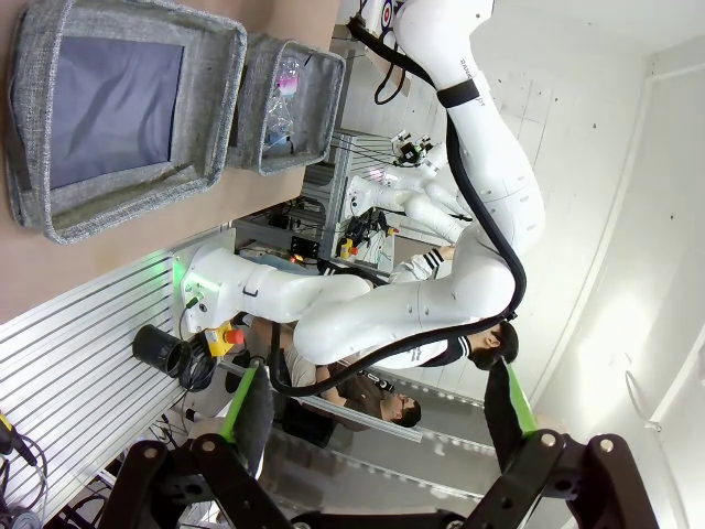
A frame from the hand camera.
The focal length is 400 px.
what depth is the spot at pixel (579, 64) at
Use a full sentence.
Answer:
From the viewpoint of this photo, the spot at pixel (579, 64) is 2.81m away.
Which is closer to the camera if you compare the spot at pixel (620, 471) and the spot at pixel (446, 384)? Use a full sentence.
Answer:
Out of the spot at pixel (620, 471) and the spot at pixel (446, 384), closest to the camera is the spot at pixel (620, 471).
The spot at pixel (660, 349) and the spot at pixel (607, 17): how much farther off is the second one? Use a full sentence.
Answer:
From the camera, the spot at pixel (607, 17) is more distant than the spot at pixel (660, 349) by 0.66m.
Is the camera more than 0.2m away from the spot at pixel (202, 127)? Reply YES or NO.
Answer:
YES
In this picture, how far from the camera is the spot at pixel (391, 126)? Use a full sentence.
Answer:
The z-distance from the camera to the spot at pixel (391, 126) is 3.31m.
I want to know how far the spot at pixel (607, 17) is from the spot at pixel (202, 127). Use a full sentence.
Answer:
The segment joining the spot at pixel (607, 17) and the spot at pixel (202, 127) has a length of 3.72m.
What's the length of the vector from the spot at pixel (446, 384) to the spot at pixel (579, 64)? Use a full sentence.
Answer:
distance from the spot at pixel (446, 384) to the spot at pixel (579, 64) is roughly 3.31m
